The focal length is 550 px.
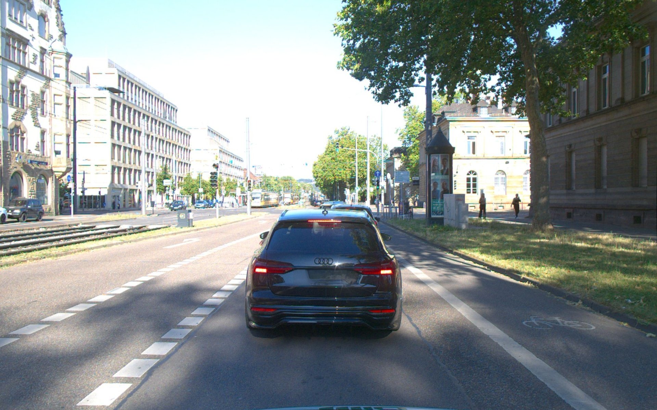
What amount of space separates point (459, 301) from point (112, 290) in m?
5.77

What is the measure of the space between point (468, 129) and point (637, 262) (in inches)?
2159

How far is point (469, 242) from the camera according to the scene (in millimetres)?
19113

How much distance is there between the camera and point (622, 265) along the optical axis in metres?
11.2

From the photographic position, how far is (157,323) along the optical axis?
6.98m

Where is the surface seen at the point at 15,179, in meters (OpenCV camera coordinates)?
(-27.75, -1.84, 48.10)

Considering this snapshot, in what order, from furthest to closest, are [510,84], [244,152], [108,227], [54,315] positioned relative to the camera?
[244,152] > [108,227] > [510,84] > [54,315]

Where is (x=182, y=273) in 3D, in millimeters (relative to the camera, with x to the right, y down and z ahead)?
(-3164, 1433, 11549)

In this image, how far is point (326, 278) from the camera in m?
5.88

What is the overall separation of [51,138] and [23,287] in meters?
49.4

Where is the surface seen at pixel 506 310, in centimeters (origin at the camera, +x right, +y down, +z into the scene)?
(252, 151, 808)

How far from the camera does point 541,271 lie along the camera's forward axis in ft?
37.0

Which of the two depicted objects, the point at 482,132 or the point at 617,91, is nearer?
the point at 617,91

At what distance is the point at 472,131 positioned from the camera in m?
64.7

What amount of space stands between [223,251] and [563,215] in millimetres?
22967

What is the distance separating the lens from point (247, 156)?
5095cm

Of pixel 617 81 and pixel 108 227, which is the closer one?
pixel 617 81

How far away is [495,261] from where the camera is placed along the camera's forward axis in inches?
533

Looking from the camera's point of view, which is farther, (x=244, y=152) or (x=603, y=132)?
(x=244, y=152)

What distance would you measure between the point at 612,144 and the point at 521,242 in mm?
12485

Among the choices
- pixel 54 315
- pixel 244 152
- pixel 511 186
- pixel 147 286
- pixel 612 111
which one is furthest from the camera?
pixel 511 186

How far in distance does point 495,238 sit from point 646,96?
1020cm

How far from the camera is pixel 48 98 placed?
52.5 metres
